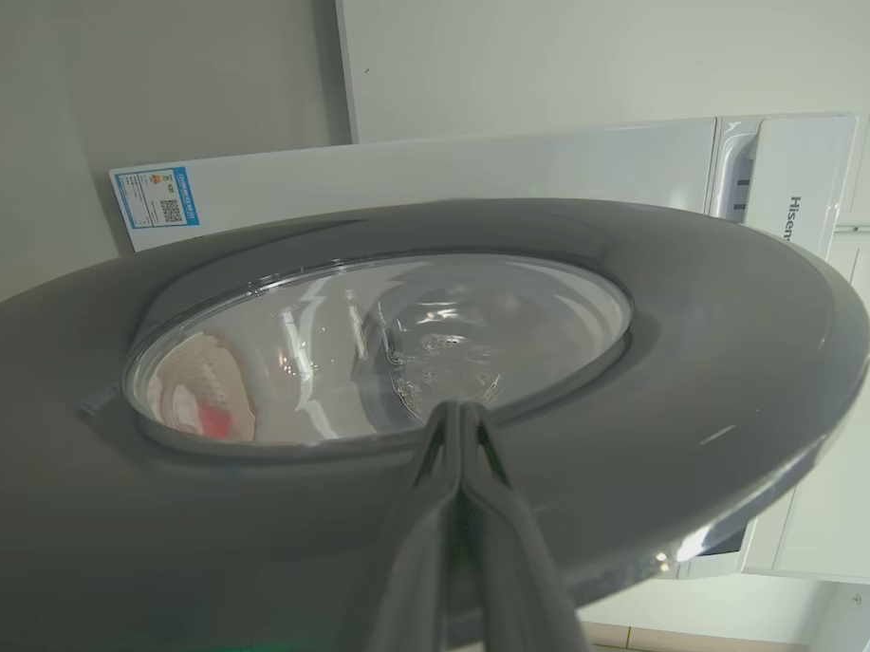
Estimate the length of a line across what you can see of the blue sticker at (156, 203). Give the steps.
True span ≈ 6.0 cm
Edge pixels: (153, 170), (159, 226)
Span in pixels = √((159 - 153)² + (226 - 170)²) = 56 px
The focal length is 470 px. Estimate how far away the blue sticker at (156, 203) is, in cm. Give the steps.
Distance = focal length · true span / span in pixels = 470 · 6.0 / 56 = 50.4 cm
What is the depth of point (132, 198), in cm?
51.6
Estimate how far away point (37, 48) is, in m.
0.468
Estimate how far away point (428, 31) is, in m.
0.808
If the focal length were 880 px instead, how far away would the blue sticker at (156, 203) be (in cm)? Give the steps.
Distance = focal length · true span / span in pixels = 880 · 6.0 / 56 = 94.3 cm
